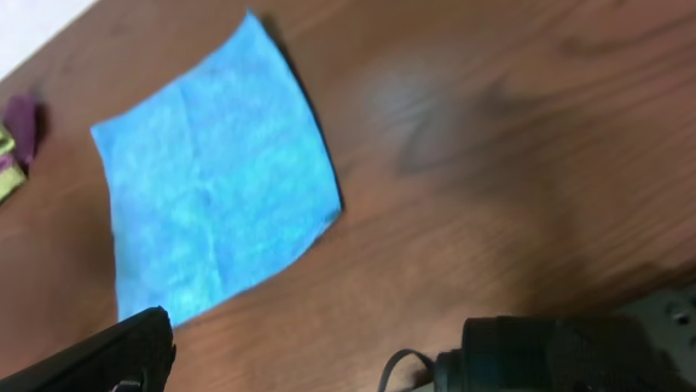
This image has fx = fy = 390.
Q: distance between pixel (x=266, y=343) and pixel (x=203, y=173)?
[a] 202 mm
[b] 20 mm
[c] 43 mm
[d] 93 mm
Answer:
a
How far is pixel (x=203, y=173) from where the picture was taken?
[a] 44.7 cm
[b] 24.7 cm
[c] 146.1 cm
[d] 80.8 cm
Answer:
a
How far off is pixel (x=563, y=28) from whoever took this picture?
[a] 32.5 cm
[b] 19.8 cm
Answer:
a
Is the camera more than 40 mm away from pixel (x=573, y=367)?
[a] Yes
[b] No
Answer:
a
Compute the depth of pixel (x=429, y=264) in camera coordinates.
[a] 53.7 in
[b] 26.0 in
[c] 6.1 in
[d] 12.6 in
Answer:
d
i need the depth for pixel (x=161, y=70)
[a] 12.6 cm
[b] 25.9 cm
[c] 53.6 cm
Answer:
c
